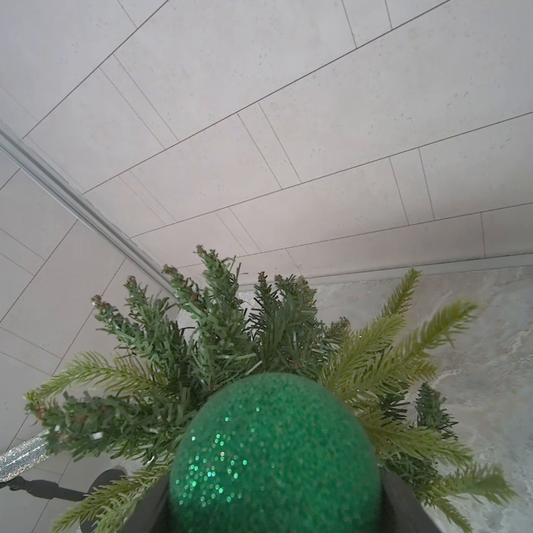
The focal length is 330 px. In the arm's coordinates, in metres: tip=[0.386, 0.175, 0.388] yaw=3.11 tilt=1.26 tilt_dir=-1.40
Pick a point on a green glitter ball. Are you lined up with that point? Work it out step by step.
Green glitter ball: pixel (274, 481)
Going straight down, the gripper lands at: (275, 488)
Error right in the picture ~ 0.014 m
Error up in the picture ~ -0.006 m (measured parallel to the ground, though from here the point appears above the landing spot)
Picture right, in the arm's axes = (cos(yaw), sin(yaw)) = (cos(3.11), sin(3.11)) = (-1.000, 0.032)
Picture up, in the arm's axes = (-sin(yaw), cos(yaw)) = (-0.032, -1.000)
Move = error right * picture right + error up * picture up = 0.014 * (-1.000, 0.032) + (-0.006) * (-0.032, -1.000) = (-0.014, 0.006) m
New position = tip + move = (0.386, 0.175) + (-0.014, 0.006) = (0.372, 0.181) m
Distance to move = sqrt((-0.014)**2 + 0.006**2) = 0.015 m
Lined up (within 0.02 m)? 0.015 < 0.02, so yes
